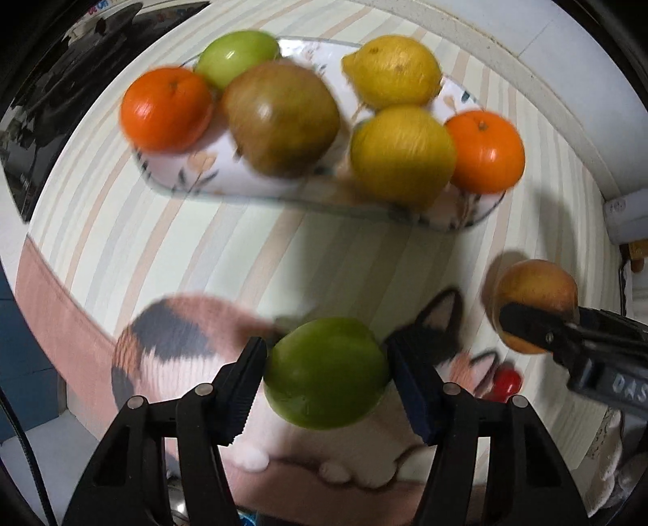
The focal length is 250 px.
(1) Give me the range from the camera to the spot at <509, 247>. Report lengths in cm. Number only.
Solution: 16.4
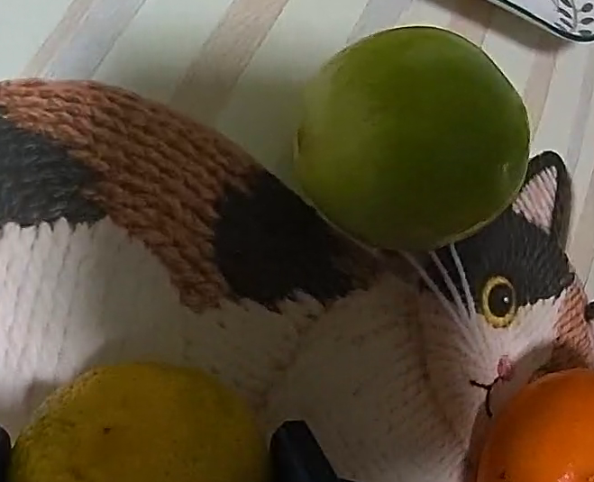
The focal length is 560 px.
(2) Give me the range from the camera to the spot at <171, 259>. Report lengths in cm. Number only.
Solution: 14.0
